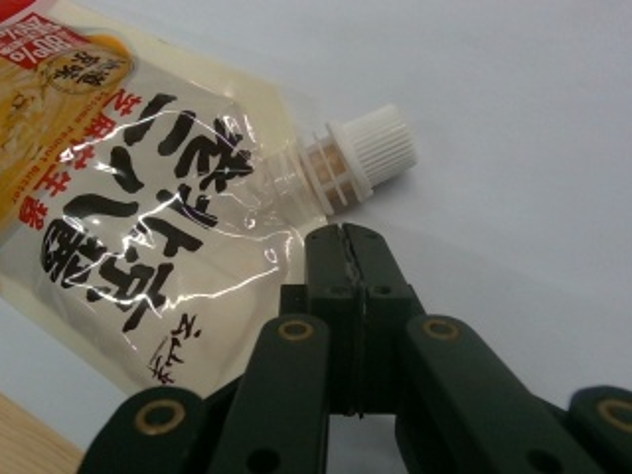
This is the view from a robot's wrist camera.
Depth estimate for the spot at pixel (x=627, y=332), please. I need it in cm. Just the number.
13.6
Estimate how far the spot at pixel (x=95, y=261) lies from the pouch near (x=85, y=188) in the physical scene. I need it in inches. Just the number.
0.9
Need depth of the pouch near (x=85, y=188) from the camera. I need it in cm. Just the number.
11.6
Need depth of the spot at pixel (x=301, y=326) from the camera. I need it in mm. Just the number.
73
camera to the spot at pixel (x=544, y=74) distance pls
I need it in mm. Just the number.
163
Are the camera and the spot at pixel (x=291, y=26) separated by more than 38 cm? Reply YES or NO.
NO
